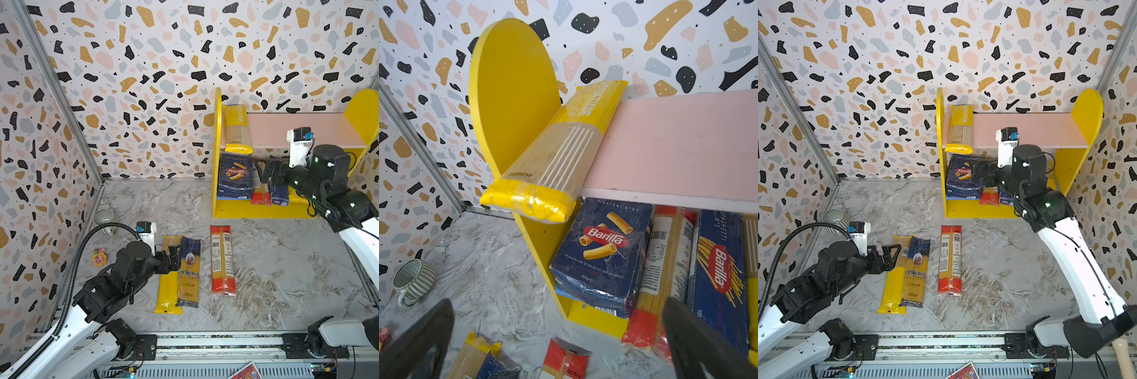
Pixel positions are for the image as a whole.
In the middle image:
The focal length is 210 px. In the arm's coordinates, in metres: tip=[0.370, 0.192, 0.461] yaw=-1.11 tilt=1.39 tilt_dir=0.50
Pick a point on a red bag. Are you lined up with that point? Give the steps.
Red bag: pixel (663, 262)
Going straight down, the gripper lands at: (572, 346)
Gap right in the image ~ 0.133 m
Gap up in the image ~ 0.172 m
Image right, in the arm's axes = (cos(yaw), sin(yaw)) = (cos(-1.11), sin(-1.11)) = (0.445, -0.896)
Image up, in the arm's axes = (-sin(yaw), cos(yaw)) = (0.896, 0.445)
Move = gap right * image right + gap up * image up = 0.133 * (0.445, -0.896) + 0.172 * (0.896, 0.445) = (0.213, -0.043) m
New position = tip + move = (0.370, 0.192) + (0.213, -0.043) = (0.583, 0.149) m
Length of the move = sqrt(0.213**2 + (-0.043)**2) = 0.217 m
Lined up (within 0.02 m)? 0.217 >= 0.02, so no
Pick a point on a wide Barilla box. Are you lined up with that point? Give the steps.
Wide Barilla box: pixel (604, 249)
Going straight down, the gripper lands at: (572, 346)
Gap right in the image ~ 0.037 m
Gap up in the image ~ 0.195 m
Image right, in the arm's axes = (cos(yaw), sin(yaw)) = (cos(-1.11), sin(-1.11)) = (0.445, -0.896)
Image up, in the arm's axes = (-sin(yaw), cos(yaw)) = (0.896, 0.445)
Move = gap right * image right + gap up * image up = 0.037 * (0.445, -0.896) + 0.195 * (0.896, 0.445) = (0.191, 0.054) m
New position = tip + move = (0.370, 0.192) + (0.191, 0.054) = (0.561, 0.246) m
Length of the move = sqrt(0.191**2 + 0.054**2) = 0.198 m
Lined up (within 0.02 m)? 0.198 >= 0.02, so no
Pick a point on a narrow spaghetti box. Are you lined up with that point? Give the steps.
Narrow spaghetti box: pixel (720, 272)
Going straight down, the gripper lands at: (572, 346)
Gap right in the image ~ 0.206 m
Gap up in the image ~ 0.140 m
Image right, in the arm's axes = (cos(yaw), sin(yaw)) = (cos(-1.11), sin(-1.11)) = (0.445, -0.896)
Image up, in the arm's axes = (-sin(yaw), cos(yaw)) = (0.896, 0.445)
Move = gap right * image right + gap up * image up = 0.206 * (0.445, -0.896) + 0.140 * (0.896, 0.445) = (0.217, -0.122) m
New position = tip + move = (0.370, 0.192) + (0.217, -0.122) = (0.587, 0.070) m
Length of the move = sqrt(0.217**2 + (-0.122)**2) = 0.249 m
Lined up (within 0.02 m)? 0.249 >= 0.02, so no
